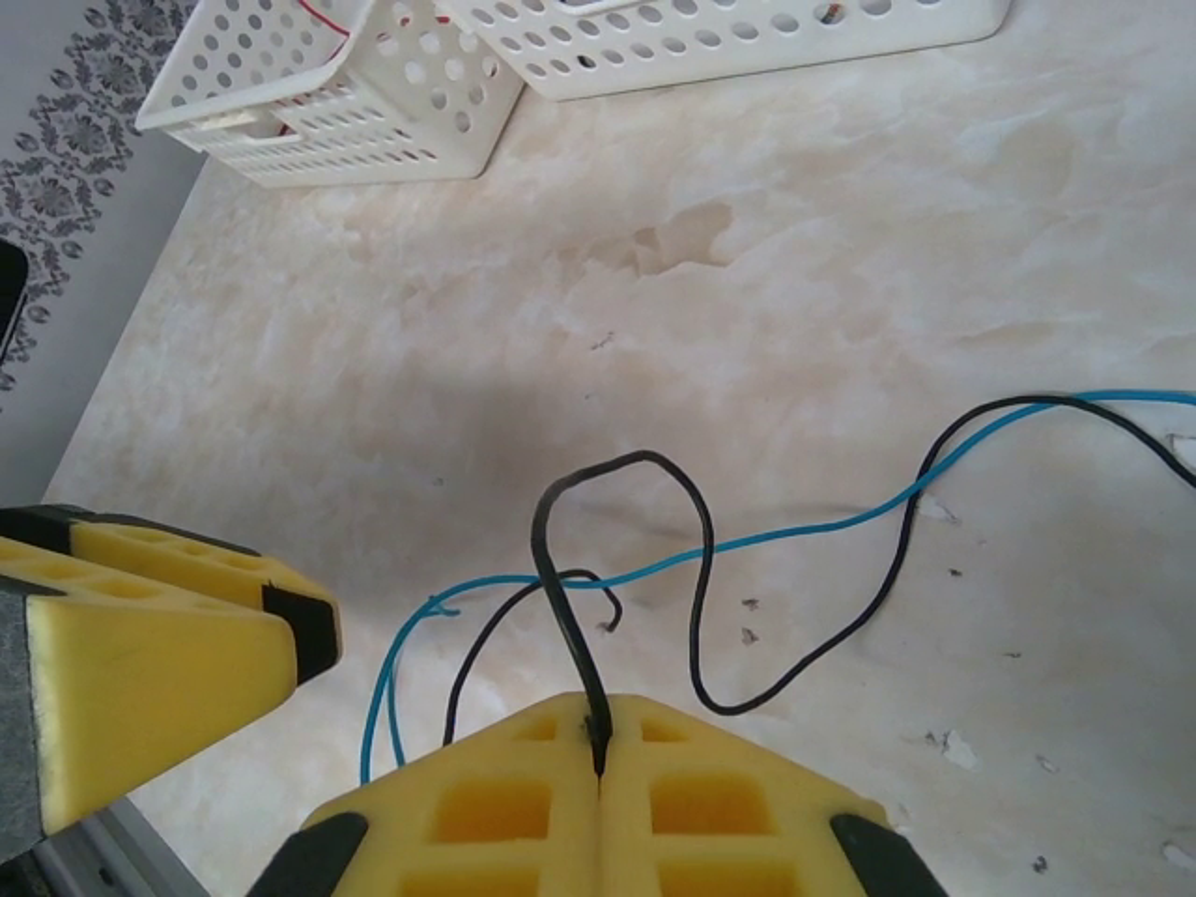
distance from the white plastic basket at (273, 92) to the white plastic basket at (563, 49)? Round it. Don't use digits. Thirteen centimetres
